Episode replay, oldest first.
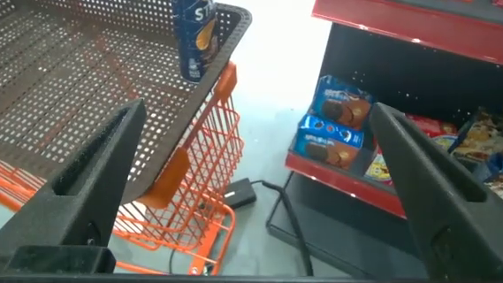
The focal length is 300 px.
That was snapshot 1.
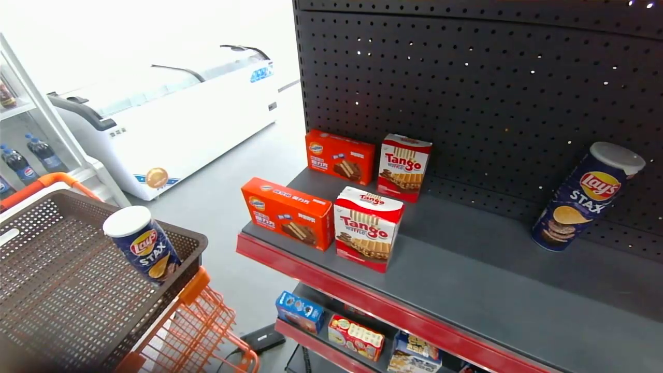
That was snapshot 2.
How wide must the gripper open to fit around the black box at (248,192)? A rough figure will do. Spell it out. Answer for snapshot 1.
Twelve centimetres.

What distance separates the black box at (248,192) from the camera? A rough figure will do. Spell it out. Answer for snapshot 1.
One hundred fourteen centimetres.

